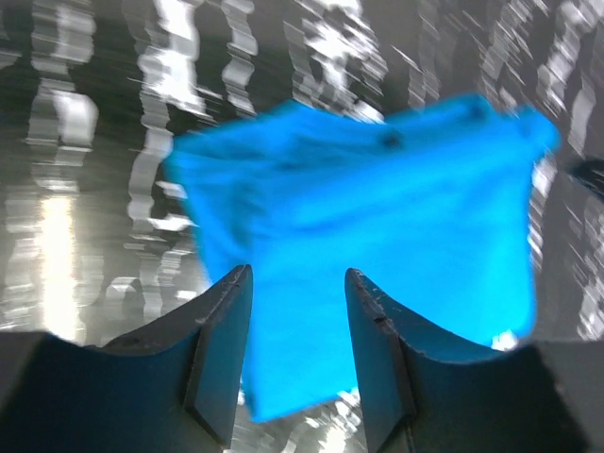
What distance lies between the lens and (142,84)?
0.690ft

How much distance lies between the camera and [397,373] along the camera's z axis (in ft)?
0.240

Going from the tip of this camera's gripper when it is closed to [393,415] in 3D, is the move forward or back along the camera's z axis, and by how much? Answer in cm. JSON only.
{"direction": "back", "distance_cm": 7.3}

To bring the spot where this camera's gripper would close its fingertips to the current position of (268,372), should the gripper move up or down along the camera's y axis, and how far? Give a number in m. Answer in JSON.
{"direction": "down", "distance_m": 0.074}

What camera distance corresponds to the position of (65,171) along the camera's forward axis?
0.204m

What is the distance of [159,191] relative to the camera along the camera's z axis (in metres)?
0.222

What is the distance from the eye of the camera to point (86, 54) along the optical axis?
19.9cm

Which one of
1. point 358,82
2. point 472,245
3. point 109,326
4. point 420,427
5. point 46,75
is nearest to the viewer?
point 420,427

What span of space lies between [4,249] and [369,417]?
211 millimetres

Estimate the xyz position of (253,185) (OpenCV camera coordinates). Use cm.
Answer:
(-3.1, -2.7, 22.6)

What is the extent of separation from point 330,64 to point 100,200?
16.9cm

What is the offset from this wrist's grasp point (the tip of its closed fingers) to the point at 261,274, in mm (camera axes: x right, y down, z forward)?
(-24, 8, 77)

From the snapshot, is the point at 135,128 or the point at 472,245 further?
the point at 472,245

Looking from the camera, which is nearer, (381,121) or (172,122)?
(172,122)

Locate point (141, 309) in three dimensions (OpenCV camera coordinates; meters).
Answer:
(-0.102, 0.050, 0.230)

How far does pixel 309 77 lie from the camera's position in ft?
0.798

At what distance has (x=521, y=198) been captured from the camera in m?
0.286

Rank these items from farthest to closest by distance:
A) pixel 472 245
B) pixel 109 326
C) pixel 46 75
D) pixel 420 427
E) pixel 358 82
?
pixel 472 245
pixel 358 82
pixel 109 326
pixel 46 75
pixel 420 427

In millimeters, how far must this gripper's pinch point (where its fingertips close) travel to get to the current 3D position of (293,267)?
83

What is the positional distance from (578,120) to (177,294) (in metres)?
0.378

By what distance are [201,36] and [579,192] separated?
14.31 inches

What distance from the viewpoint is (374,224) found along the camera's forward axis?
9.58 inches

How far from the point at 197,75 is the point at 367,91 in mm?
116

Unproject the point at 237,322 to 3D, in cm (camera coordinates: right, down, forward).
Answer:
(-2.1, 2.9, 11.6)

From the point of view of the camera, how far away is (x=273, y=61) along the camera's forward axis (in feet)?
0.766

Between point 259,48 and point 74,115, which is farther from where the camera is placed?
point 259,48

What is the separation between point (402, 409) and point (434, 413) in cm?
1.4
